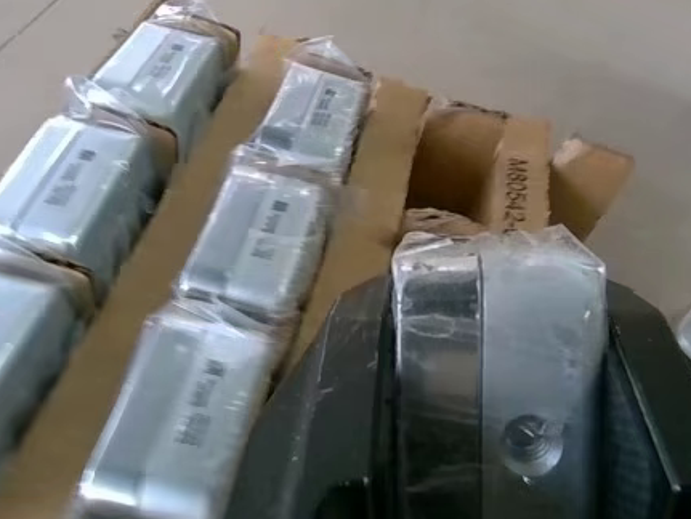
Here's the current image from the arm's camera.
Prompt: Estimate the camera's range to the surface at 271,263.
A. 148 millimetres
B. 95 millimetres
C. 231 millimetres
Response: A. 148 millimetres

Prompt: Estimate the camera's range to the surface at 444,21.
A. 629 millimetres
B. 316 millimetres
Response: B. 316 millimetres

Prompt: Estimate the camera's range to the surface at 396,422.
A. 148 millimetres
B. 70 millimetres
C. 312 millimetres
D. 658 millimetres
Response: B. 70 millimetres

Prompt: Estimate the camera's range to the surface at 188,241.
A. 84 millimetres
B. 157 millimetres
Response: B. 157 millimetres

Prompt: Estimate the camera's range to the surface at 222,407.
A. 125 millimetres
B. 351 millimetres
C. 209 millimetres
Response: A. 125 millimetres

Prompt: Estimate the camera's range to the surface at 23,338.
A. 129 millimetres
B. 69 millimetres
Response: A. 129 millimetres

